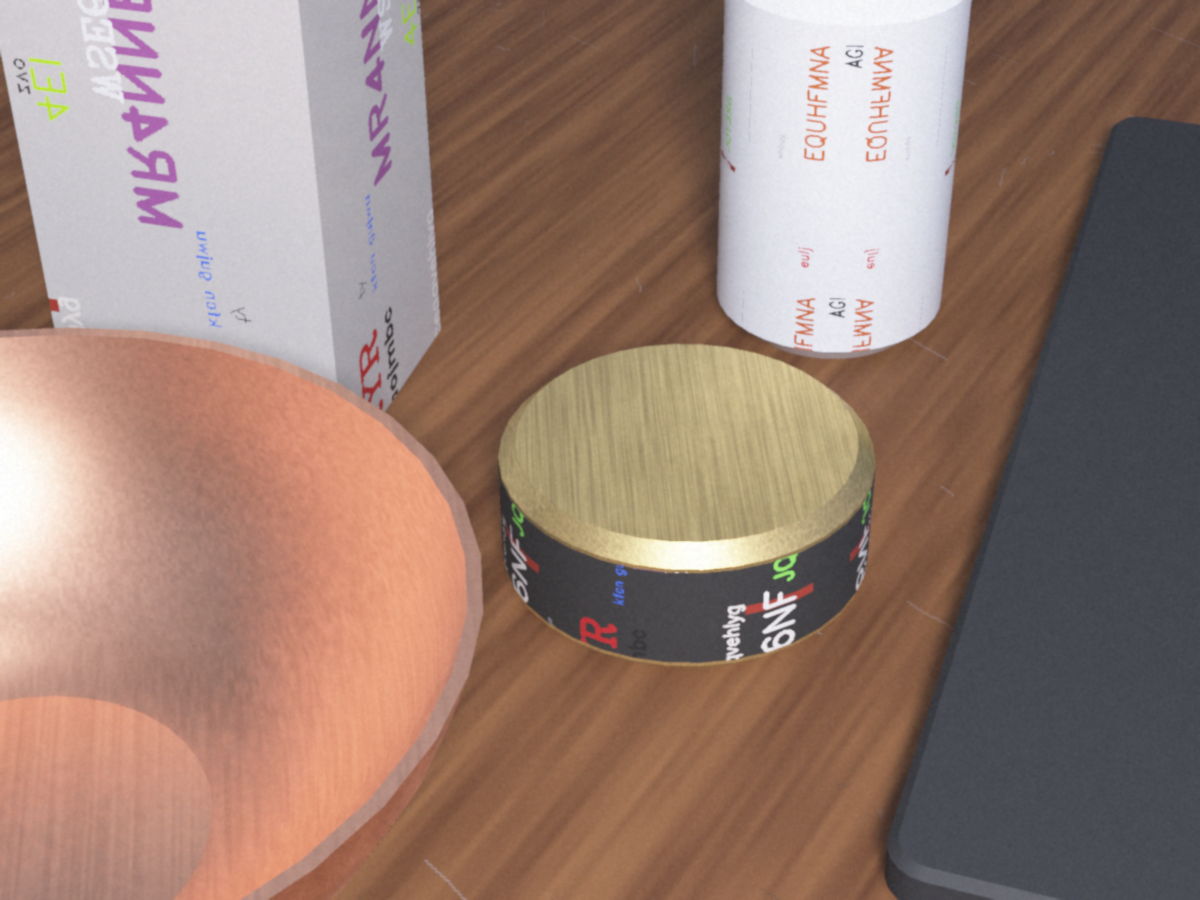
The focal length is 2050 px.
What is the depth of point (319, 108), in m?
0.46
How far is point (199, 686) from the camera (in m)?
0.44
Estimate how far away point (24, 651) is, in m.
0.45
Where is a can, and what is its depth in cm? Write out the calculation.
Pixel: (686, 504)
Opposite edges: (500, 506), (871, 506)
Size in the image = 871 - 500 = 371 px
True size: about 8.2 cm
Distance from the camera = focal length * true size / size in the image = 2050 * 8.2 / 371 = 45.3 cm
